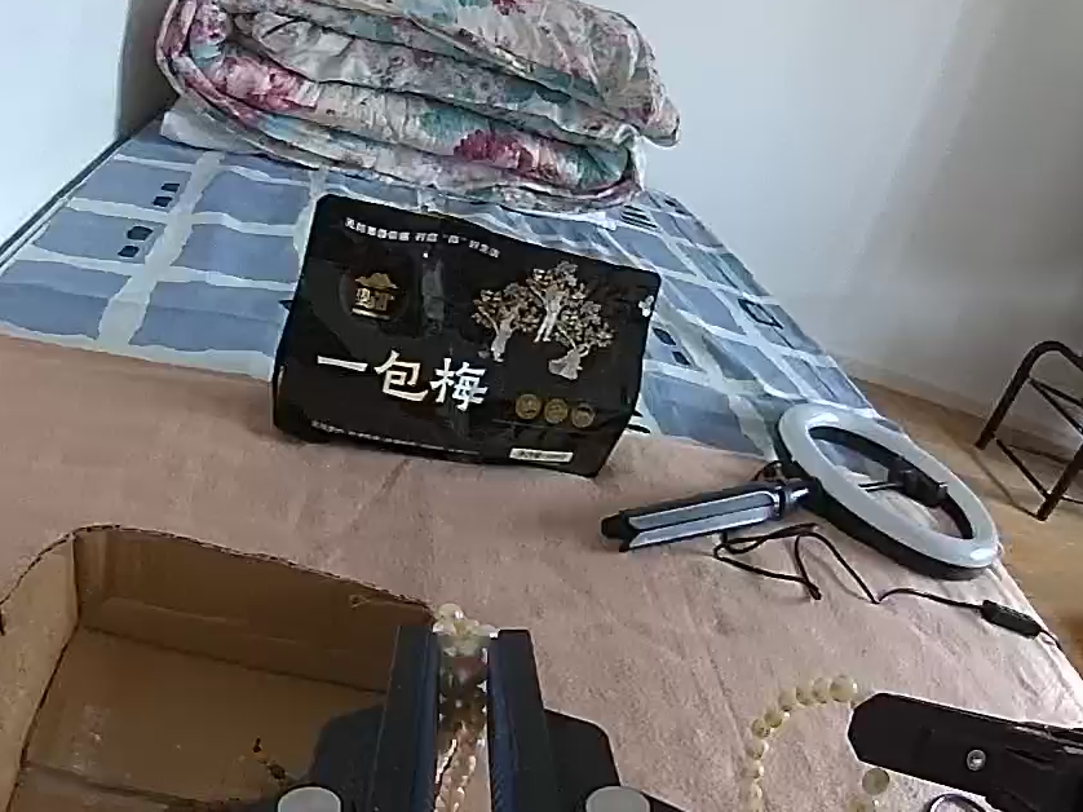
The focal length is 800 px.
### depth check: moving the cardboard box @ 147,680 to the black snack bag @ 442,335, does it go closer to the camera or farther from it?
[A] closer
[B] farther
B

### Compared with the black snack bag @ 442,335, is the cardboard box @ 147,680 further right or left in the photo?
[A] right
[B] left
B

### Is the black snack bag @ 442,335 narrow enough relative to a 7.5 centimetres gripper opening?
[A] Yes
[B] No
B

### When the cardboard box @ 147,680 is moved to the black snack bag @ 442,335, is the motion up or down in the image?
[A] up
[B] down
A

